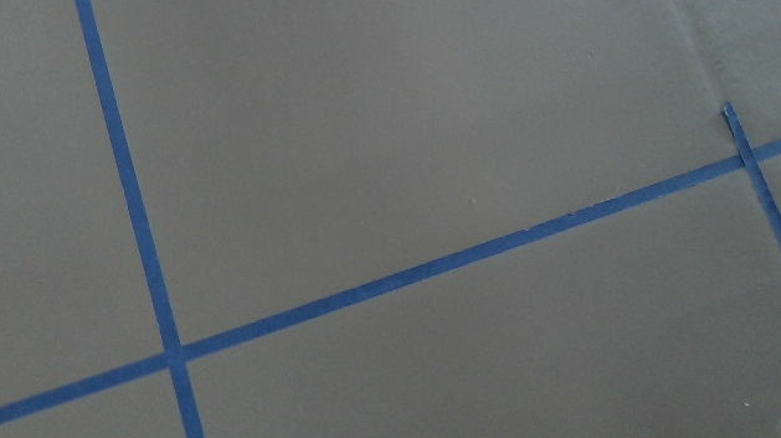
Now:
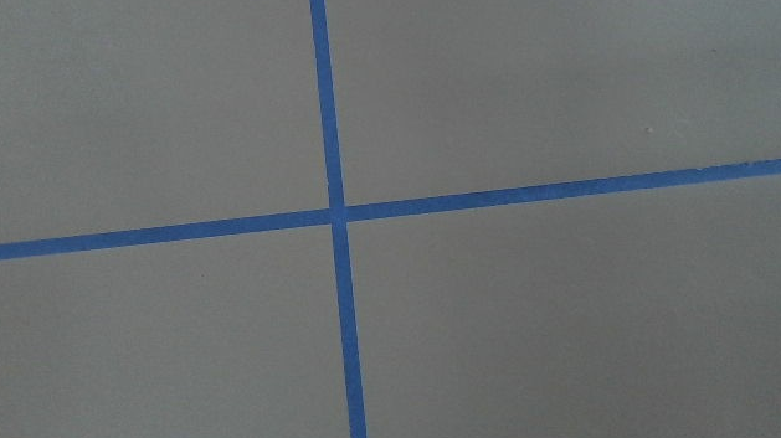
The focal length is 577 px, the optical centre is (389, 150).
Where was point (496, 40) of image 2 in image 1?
[308, 142]
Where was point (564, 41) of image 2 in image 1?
[375, 130]
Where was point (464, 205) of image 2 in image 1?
[306, 317]
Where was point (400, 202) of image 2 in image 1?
[239, 329]
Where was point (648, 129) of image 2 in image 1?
[471, 201]
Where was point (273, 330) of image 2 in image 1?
out of view
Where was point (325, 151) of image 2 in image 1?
[151, 293]
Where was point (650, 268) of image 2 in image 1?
[498, 339]
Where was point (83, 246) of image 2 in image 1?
out of view
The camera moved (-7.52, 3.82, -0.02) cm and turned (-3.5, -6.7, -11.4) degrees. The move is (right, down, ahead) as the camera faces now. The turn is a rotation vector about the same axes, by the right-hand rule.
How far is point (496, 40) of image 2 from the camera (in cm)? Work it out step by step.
Same point in image 1: (308, 142)
Lens distortion: small
Corrected for the turn = (308, 142) rotated by (3.5, 6.7, 11.4) degrees = (382, 98)
Disparity in x = 382 - 496 = -114 px
Pixels from centre = 382 - 389 = -7 px
Depth = (focal length · move right - pixels from centre · move ahead) / disparity = (577 · (-7.52) - (-7) · (-0.02)) / (-114) = (-4339.04 - 0.14) / (-114) = -4339.18 / (-114) = 38.1 cm
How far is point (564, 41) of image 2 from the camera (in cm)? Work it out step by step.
Same point in image 1: (375, 130)
Lens distortion: small
Corrected for the turn = (375, 130) rotated by (3.5, 6.7, 11.4) degrees = (450, 99)
Disparity in x = 450 - 564 = -114 px
Pixels from centre = 450 - 389 = 61 px
Depth = (focal length · move right - pixels from centre · move ahead) / disparity = (577 · (-7.52) - 61 · (-0.02)) / (-114) = (-4339.04 - (-1.22)) / (-114) = -4337.82 / (-114) = 38.1 cm
